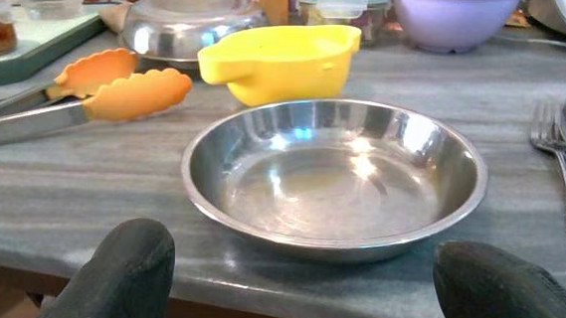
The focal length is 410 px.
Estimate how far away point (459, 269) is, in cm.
9.0
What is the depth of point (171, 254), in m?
0.096
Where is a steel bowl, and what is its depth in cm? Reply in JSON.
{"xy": [333, 177], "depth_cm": 25.3}
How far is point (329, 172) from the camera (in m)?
0.256
